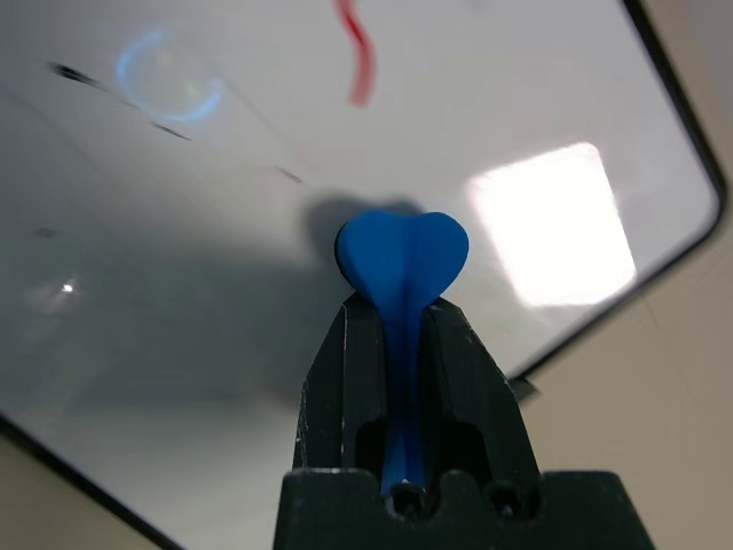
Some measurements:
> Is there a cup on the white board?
No, there's no cup
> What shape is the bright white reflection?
Roughly four-sided
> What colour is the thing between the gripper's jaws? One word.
Blue
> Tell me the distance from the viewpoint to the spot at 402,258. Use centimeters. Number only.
11.2
